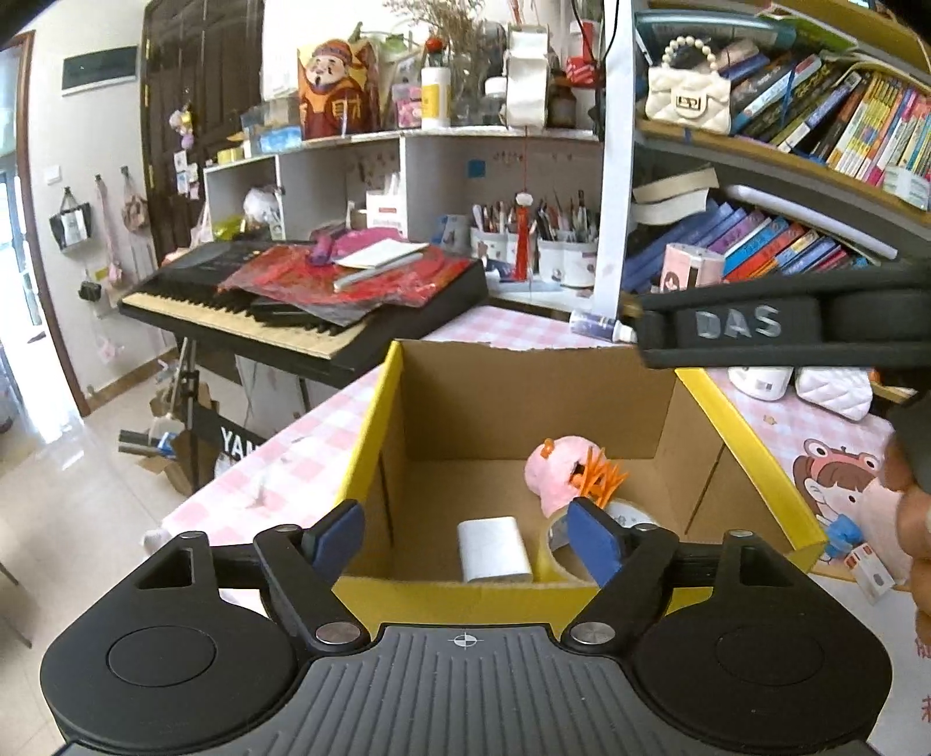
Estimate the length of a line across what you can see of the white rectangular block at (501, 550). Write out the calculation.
Physical size ≈ 4.3 cm
Endpoints: (459, 554), (524, 548)
Size in the image = √((524 - 459)² + (554 - 548)²) = 65 px
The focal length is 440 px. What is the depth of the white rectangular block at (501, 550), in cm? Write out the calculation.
Distance = focal length · physical size / size in the image = 440 · 4.3 / 65 = 29.1 cm
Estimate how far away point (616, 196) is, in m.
0.540
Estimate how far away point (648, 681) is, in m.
0.047
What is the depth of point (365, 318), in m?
0.610
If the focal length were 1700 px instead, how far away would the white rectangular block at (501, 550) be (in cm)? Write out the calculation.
Distance = focal length · physical size / size in the image = 1700 · 4.3 / 65 = 112.5 cm
